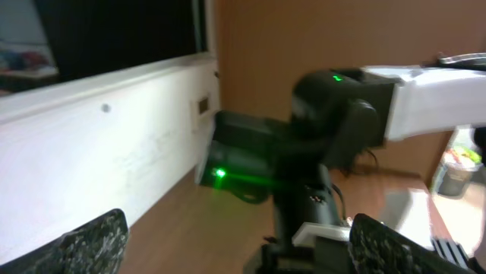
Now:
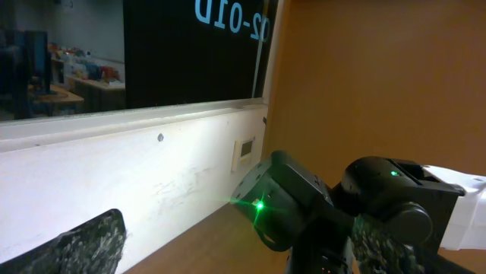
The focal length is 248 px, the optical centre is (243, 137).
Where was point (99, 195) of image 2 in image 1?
[53, 179]
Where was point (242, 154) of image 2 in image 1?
[200, 112]
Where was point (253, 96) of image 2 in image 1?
[199, 50]
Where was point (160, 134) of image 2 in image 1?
[105, 104]
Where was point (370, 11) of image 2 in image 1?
out of view
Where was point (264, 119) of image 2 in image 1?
[216, 73]
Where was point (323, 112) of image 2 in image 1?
[271, 54]
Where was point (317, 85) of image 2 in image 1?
[260, 27]
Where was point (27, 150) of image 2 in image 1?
out of view
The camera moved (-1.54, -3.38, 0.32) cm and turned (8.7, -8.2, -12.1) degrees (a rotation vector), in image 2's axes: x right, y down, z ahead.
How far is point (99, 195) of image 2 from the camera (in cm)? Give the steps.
Same point in image 1: (53, 179)
Lens distortion: small
Without the rotation = (53, 179) rotated by (-8.7, 8.2, 12.1) degrees = (92, 178)
Shift in y = 178 - 195 = -17 px
Pixels from centre = 178 - 137 = 41 px
Depth = (focal length · move down - pixels from centre · move ahead) / shift = (248 · (-3.38) - 41 · 0.32) / (-17) = (-838.24 - 13.12) / (-17) = -851.36 / (-17) = 50.1 cm
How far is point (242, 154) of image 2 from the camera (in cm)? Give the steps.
Same point in image 1: (200, 112)
Lens distortion: small
Without the rotation = (200, 112) rotated by (-8.7, 8.2, 12.1) degrees = (238, 145)
Shift in y = 145 - 154 = -9 px, too small to triangulate
Estimated depth ≈ 93.9 cm
